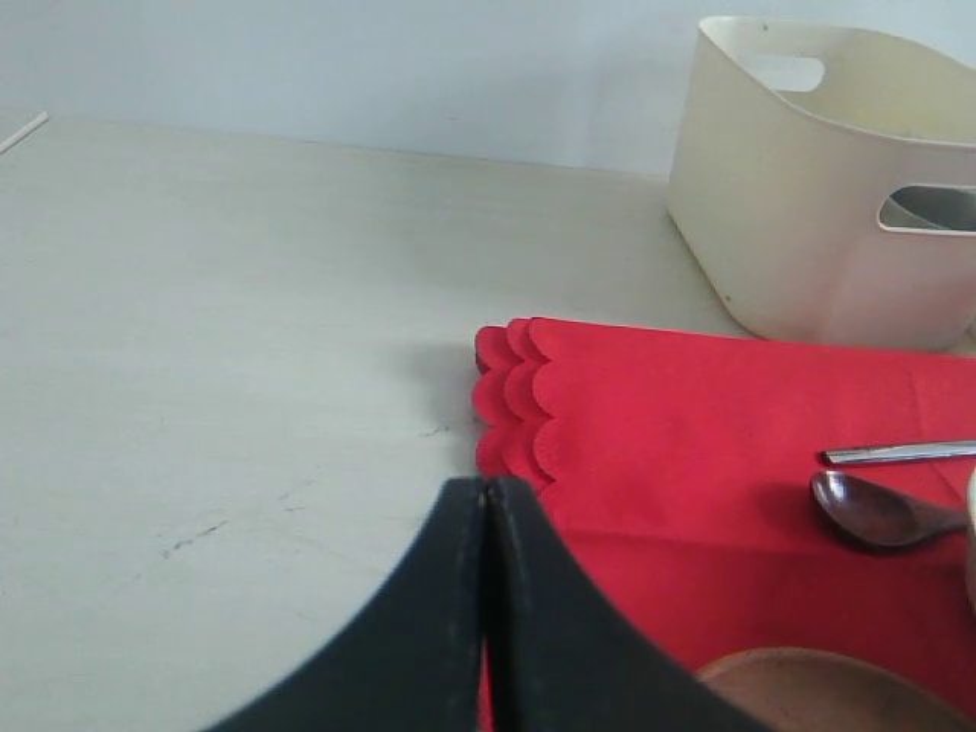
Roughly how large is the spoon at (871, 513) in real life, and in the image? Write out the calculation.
Physical size ≈ 6.0 cm
Opposite edges: (812, 496), (938, 534)
Size in pixels = √((938 - 812)² + (534 - 496)²) = 132 px
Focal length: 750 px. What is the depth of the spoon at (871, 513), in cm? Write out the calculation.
Distance = focal length × physical size / size in pixels = 750 × 6.0 / 132 = 34.1 cm
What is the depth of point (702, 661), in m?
0.290
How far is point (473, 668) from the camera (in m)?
0.069
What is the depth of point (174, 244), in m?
0.510
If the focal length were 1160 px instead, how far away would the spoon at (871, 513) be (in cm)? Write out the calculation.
Distance = focal length × physical size / size in pixels = 1160 × 6.0 / 132 = 52.7 cm
